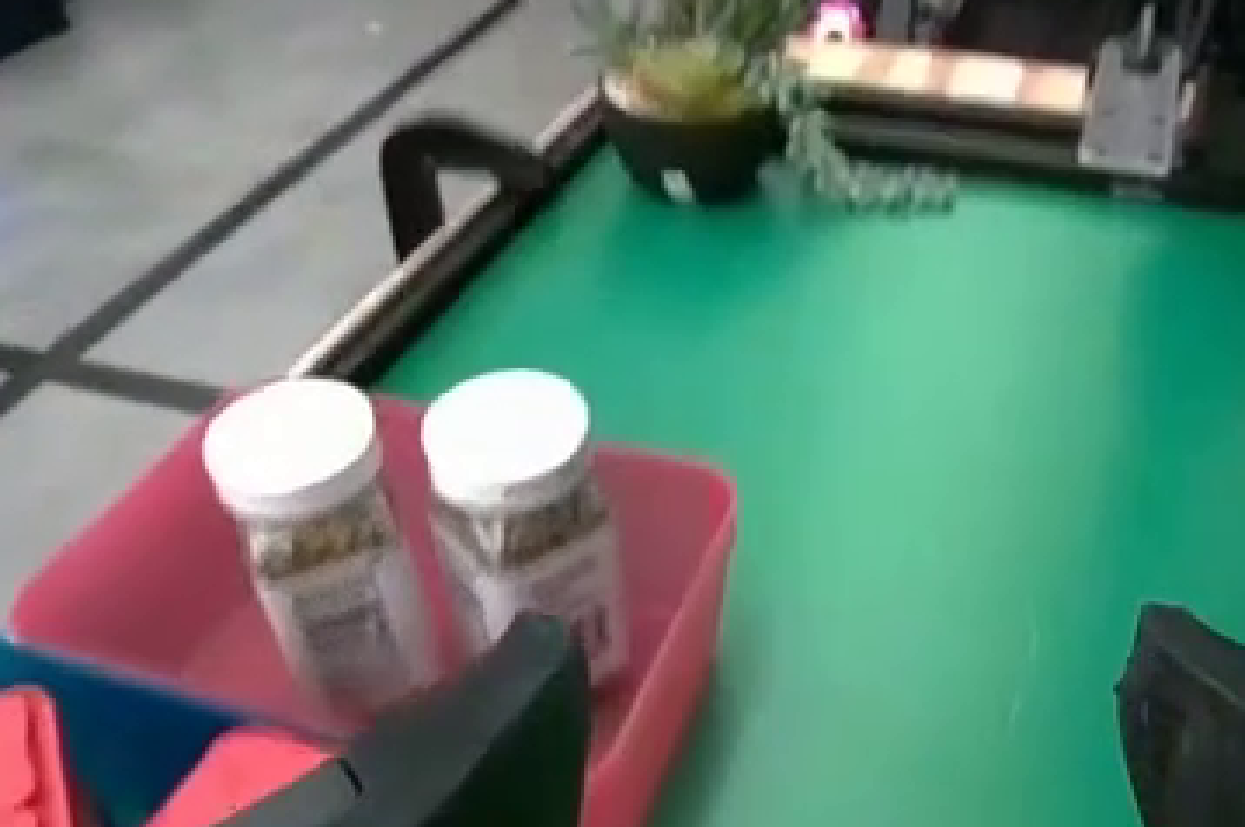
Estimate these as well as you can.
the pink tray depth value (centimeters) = 35.9
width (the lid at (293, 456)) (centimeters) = 4.9
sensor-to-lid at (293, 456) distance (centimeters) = 31.5
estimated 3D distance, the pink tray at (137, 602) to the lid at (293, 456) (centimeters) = 9.3
